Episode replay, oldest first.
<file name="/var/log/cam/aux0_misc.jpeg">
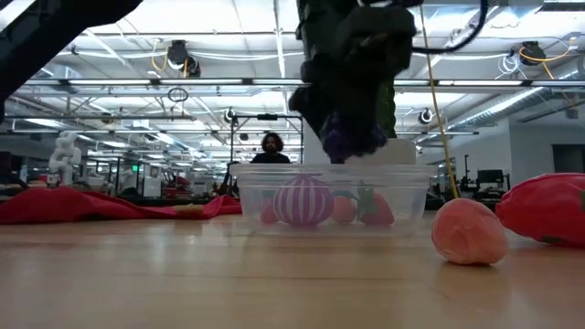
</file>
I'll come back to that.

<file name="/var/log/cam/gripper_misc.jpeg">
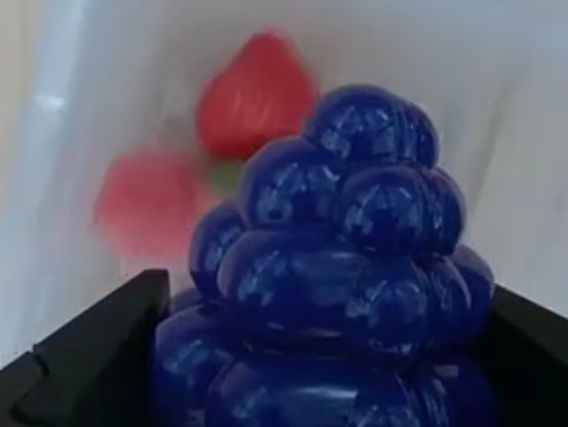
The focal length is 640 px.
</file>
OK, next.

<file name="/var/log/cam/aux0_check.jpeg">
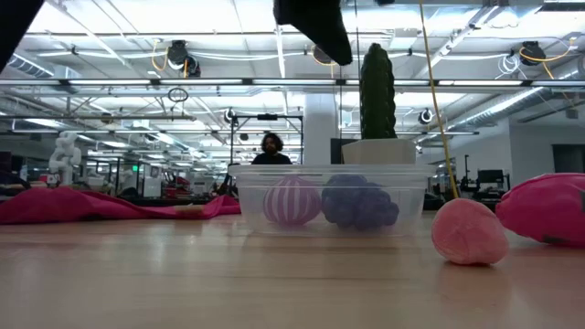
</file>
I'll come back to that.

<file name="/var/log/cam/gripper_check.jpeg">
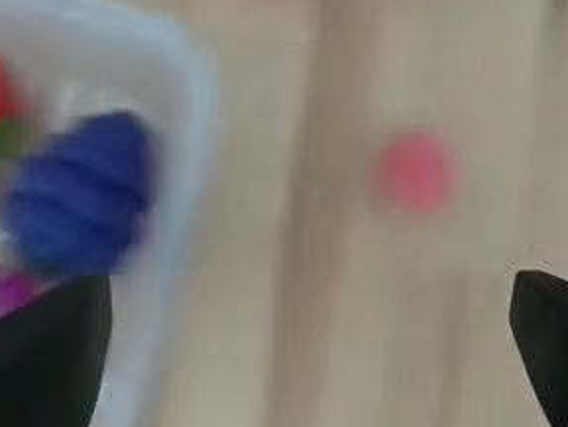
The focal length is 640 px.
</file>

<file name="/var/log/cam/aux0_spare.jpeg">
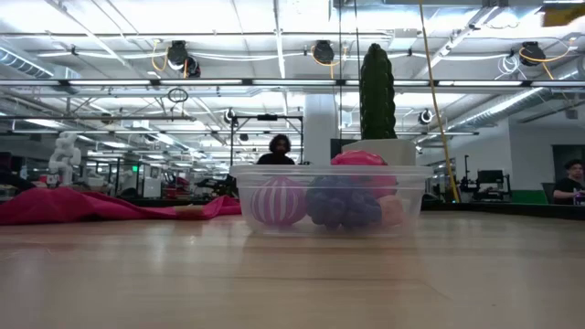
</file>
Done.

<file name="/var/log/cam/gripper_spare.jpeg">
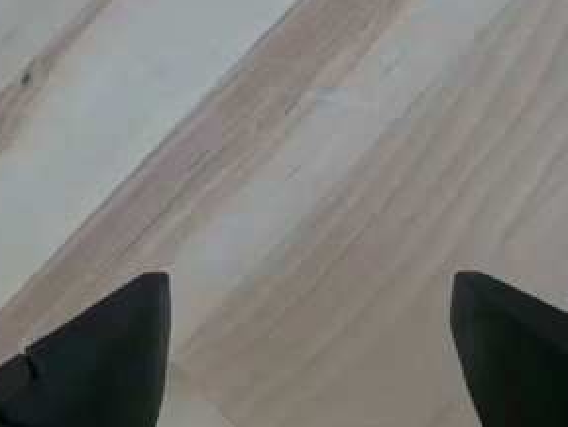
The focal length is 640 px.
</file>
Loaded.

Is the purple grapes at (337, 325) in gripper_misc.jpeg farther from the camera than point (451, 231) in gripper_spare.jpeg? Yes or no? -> no
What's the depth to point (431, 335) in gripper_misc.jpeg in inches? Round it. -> 3 in
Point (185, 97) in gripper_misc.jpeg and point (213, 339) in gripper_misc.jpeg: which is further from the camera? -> point (185, 97) in gripper_misc.jpeg
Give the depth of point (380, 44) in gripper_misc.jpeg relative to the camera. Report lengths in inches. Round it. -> 7 in
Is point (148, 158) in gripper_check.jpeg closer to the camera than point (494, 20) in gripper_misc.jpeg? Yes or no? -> no
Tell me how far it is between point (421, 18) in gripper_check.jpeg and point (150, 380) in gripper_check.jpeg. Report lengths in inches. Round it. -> 7 in
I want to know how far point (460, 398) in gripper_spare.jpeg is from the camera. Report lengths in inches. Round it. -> 7 in
